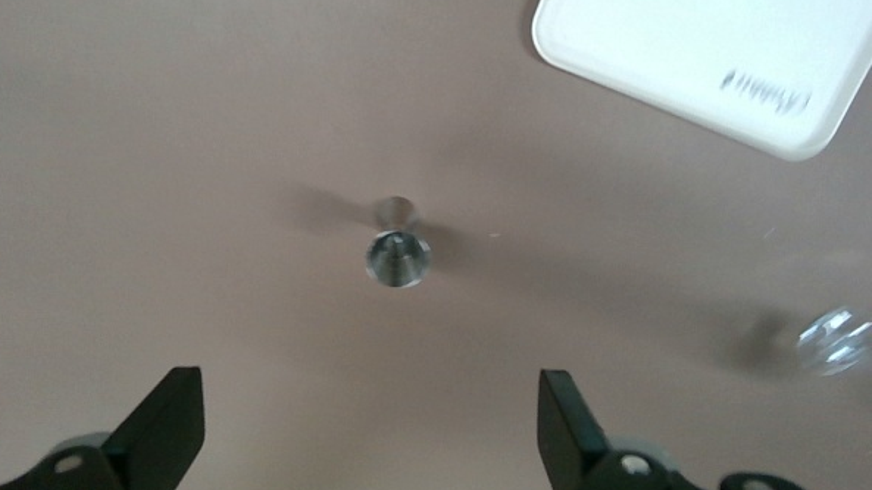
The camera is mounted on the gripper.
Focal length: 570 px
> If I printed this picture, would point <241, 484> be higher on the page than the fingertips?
no
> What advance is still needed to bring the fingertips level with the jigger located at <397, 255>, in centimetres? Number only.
27.7
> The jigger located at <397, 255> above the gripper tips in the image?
yes
